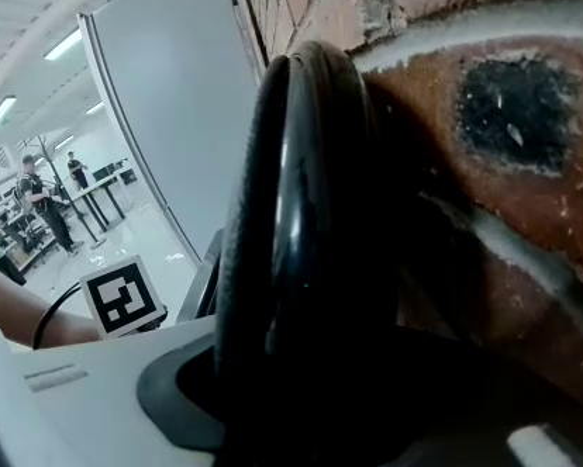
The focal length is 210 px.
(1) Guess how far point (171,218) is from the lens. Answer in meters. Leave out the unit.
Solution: 0.821
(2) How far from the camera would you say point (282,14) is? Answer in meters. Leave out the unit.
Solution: 0.193
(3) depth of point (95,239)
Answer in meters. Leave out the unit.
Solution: 2.626
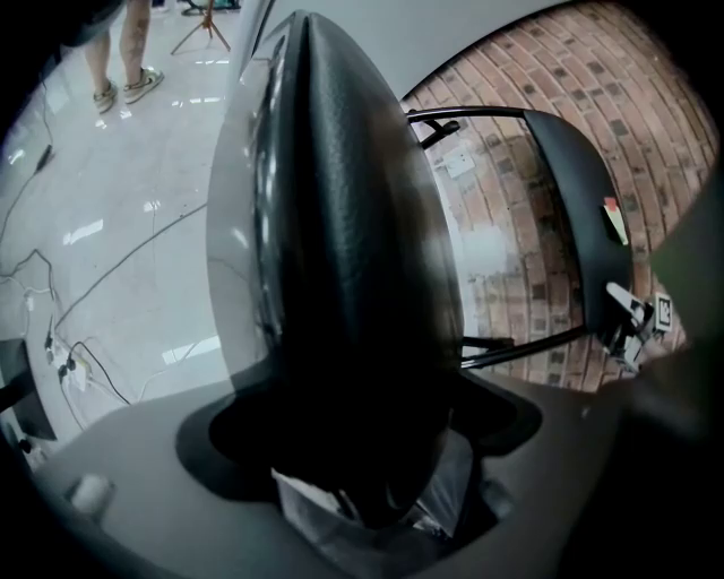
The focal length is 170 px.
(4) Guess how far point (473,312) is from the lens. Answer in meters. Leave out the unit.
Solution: 0.506
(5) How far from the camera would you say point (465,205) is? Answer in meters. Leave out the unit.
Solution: 0.443
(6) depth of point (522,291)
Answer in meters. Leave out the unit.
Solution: 0.373
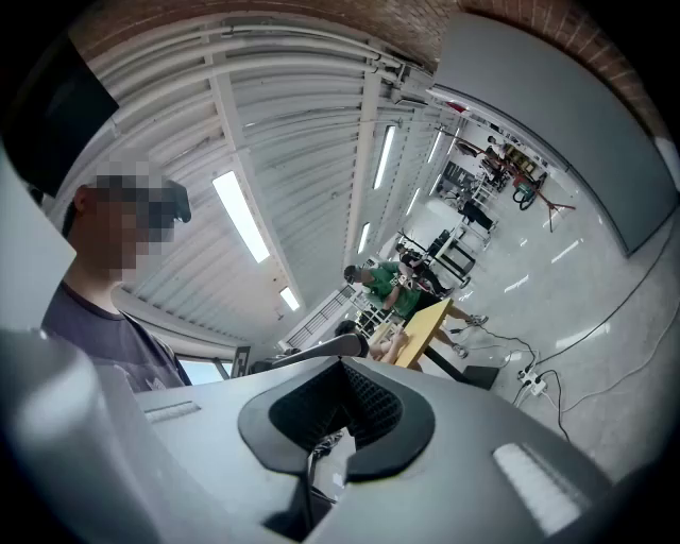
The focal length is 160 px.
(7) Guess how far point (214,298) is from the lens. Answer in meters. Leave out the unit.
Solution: 2.256
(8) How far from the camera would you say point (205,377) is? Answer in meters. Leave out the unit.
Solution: 2.391
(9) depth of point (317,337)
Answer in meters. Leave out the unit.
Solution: 4.545
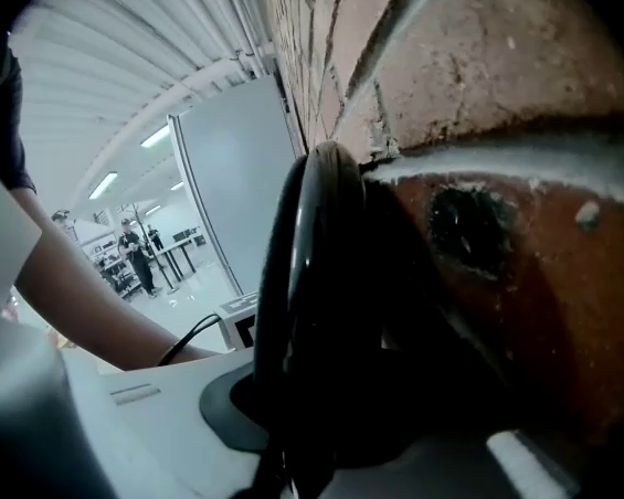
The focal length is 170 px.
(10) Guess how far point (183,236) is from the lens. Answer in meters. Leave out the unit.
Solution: 3.736
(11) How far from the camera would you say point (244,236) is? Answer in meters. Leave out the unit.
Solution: 0.792
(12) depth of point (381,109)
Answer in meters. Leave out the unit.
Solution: 0.068
